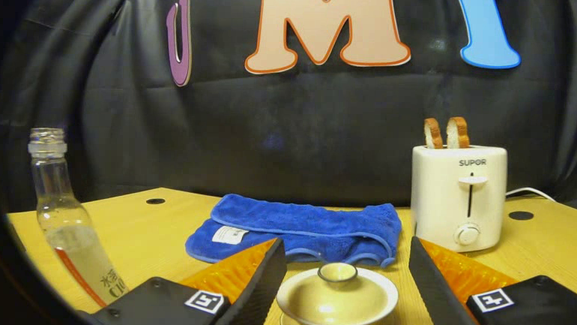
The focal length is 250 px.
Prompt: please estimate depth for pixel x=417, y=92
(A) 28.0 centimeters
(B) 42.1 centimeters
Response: (B) 42.1 centimeters

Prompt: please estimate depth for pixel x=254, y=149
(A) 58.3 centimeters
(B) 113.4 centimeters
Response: (A) 58.3 centimeters

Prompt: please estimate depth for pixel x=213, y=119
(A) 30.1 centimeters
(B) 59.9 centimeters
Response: (B) 59.9 centimeters

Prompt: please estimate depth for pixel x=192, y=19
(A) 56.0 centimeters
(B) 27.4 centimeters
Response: (A) 56.0 centimeters

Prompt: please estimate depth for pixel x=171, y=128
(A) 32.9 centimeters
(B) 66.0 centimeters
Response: (B) 66.0 centimeters

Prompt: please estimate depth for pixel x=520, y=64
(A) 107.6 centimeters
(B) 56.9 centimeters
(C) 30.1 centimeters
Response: (C) 30.1 centimeters

